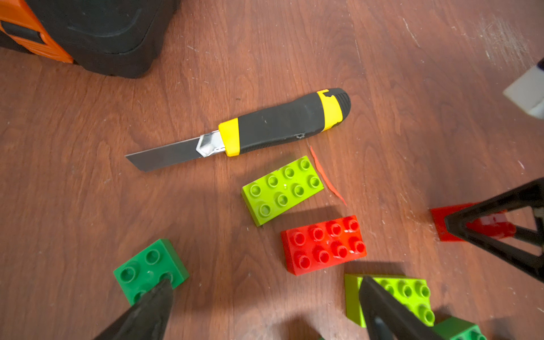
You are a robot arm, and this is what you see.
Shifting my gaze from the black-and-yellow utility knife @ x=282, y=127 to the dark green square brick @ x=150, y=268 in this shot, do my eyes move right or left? left
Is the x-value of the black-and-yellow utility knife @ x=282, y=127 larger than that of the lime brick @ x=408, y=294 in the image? no
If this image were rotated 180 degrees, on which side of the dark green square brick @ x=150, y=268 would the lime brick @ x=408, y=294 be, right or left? left
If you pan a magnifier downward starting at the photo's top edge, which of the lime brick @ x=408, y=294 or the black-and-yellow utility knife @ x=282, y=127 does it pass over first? the black-and-yellow utility knife
